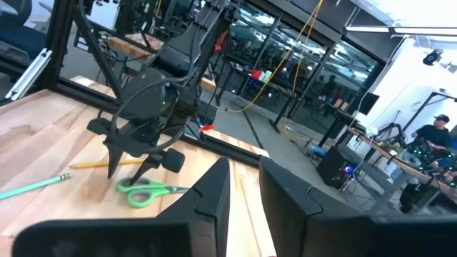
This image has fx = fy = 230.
**Panning which way, left or right, would be a mistake if you want the yellow pencil located at (x=84, y=165) centred in the shot?**
Right.

**Before grasping, the arm should get the yellow pencil located at (x=84, y=165) into the image centre. Should the camera yaw left or right?**
Left.

**If a tool sweeps the green-handled scissors located at (x=146, y=188) rightward in the camera image, does the green-handled scissors located at (x=146, y=188) get closer to the thin teal pen located at (x=58, y=178)?**
No.

**From the camera's view, is it untrue that the thin teal pen located at (x=58, y=178) is not to the left of the green-handled scissors located at (x=146, y=188)?**
Yes.

